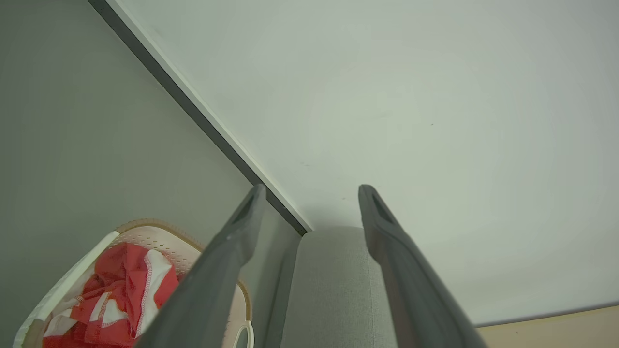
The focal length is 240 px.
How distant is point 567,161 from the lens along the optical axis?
639mm

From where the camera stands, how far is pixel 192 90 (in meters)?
0.607

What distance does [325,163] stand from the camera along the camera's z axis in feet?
2.363

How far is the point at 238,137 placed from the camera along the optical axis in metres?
0.686

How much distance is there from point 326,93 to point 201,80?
0.320 meters

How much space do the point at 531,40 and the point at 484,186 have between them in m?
0.412

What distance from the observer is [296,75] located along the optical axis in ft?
1.874

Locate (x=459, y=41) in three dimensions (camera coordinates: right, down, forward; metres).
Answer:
(0.325, -0.311, 0.501)

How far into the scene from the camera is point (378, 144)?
2.204 ft

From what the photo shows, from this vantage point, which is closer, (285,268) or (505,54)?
(505,54)

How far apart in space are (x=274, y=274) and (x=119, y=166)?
0.535 metres

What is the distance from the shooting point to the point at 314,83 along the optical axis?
580 millimetres

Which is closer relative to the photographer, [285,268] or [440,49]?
[440,49]

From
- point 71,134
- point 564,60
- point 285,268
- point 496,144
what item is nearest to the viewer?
point 71,134

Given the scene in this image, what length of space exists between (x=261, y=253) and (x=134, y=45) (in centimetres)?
65.6

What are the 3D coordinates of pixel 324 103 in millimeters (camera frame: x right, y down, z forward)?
(34, -208, 609)

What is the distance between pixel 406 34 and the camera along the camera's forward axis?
0.502 meters

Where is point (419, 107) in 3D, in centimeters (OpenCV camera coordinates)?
(27.6, -19.6, 59.7)

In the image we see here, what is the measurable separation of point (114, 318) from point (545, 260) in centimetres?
138.8

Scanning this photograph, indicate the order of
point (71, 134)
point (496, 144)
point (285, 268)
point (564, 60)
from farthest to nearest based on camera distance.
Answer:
point (285, 268) → point (496, 144) → point (564, 60) → point (71, 134)

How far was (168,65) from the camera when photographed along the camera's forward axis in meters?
0.570

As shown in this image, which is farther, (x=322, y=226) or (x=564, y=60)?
(x=322, y=226)

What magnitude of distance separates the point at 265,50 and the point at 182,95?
0.850 feet
